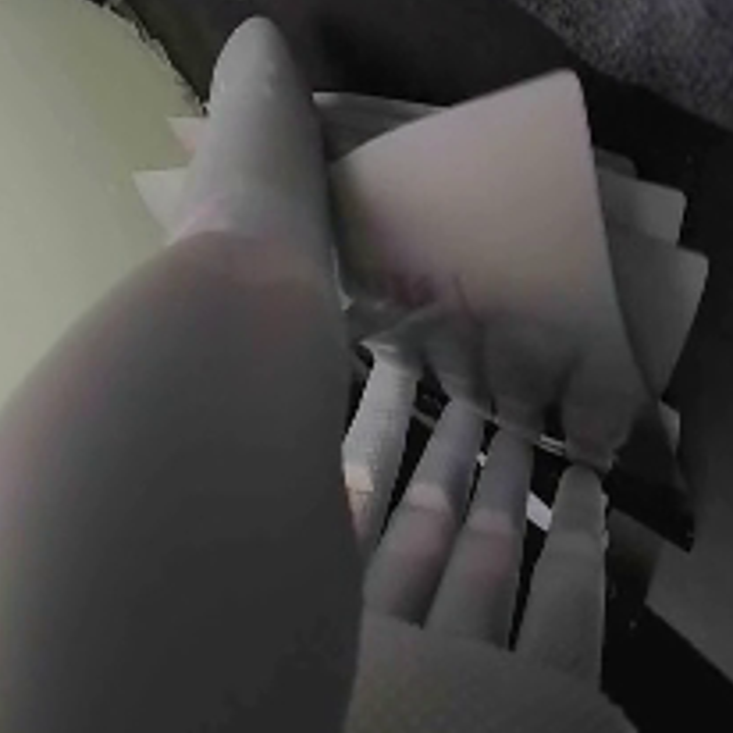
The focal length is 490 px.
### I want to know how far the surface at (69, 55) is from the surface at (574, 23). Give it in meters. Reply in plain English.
The Euclidean distance from the surface at (69, 55) to the surface at (574, 23) measures 0.179 m.

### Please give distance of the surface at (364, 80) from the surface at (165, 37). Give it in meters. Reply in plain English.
Straight-line distance, the surface at (364, 80) to the surface at (165, 37): 0.125 m.

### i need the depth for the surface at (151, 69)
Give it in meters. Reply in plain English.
The surface at (151, 69) lies at roughly 0.184 m from the camera.

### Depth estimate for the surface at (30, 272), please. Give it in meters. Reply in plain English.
The camera is separated from the surface at (30, 272) by 0.149 m.

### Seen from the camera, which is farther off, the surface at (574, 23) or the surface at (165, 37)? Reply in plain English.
Seen from the camera, of the surface at (574, 23) and the surface at (165, 37) the further one is the surface at (165, 37).

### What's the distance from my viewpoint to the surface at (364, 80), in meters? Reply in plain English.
The camera sees the surface at (364, 80) at a depth of 0.137 m.

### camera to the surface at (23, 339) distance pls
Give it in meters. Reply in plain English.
Relative to the camera, the surface at (23, 339) sits at a depth of 0.156 m.

